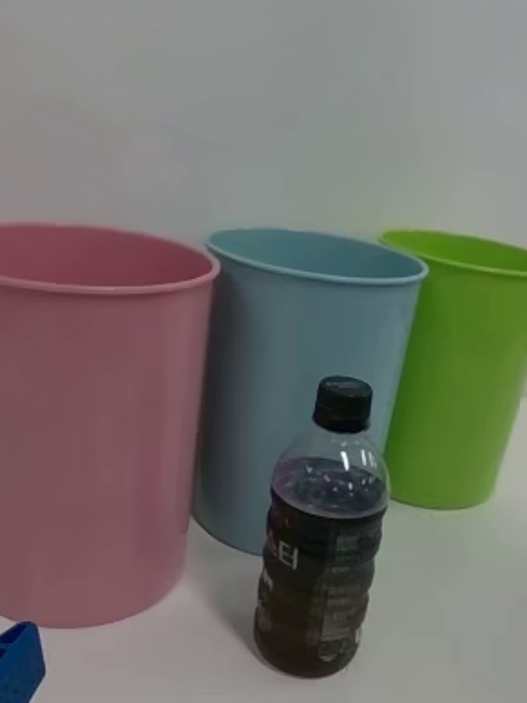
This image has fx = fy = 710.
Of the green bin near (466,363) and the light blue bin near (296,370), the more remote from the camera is the green bin.
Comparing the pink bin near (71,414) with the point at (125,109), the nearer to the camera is the pink bin near (71,414).
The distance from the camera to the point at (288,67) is fifty-seven centimetres.
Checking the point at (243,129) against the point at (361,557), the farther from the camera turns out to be the point at (243,129).
